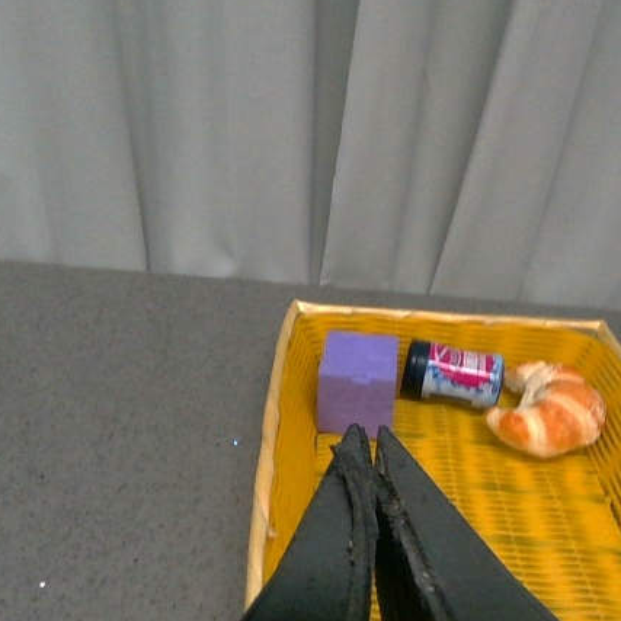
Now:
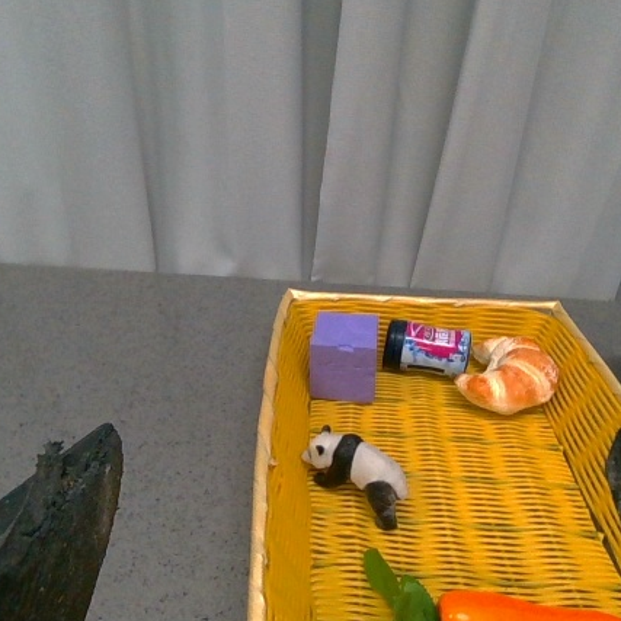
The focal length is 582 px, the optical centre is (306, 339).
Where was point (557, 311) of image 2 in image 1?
[602, 333]
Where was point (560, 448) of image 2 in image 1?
[607, 500]
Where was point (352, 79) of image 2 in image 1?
[373, 58]
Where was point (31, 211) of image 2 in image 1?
[7, 202]
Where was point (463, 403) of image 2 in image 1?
[493, 440]
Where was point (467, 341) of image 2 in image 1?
[499, 368]
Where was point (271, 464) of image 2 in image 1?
[269, 536]
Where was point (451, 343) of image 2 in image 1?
[481, 371]
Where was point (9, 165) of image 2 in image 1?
out of view
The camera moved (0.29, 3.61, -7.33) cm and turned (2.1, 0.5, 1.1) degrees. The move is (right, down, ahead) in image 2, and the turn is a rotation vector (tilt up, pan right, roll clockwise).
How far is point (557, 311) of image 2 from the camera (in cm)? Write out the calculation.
In image 1: (602, 333)
Lens distortion: small
With the camera's turn undone = (602, 333) rotated by (-2.1, -0.5, -1.1) degrees = (596, 349)
Disparity in x = 596 - 557 = 39 px
Pixels from centre = 596 - 306 = 290 px
Depth = (focal length · move right - pixels from centre · move ahead) / disparity = (582 · 0.29 - 290 · (-7.33)) / 39 = (168.78 - (-2125.7)) / 39 = 2294.48 / 39 = 58.8 cm
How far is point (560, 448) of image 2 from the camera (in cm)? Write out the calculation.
In image 1: (607, 500)
Lens distortion: small
With the camera's turn undone = (607, 500) rotated by (-2.1, -0.5, -1.1) degrees = (607, 517)
Disparity in y = 517 - 448 = 69 px
Pixels from centre = 517 - 339 = 178 px
Depth = (focal length · move down - pixels from centre · move ahead) / disparity = (582 · 3.61 - 178 · (-7.33)) / 69 = (2101.02 - (-1304.74)) / 69 = 3405.76 / 69 = 49.4 cm
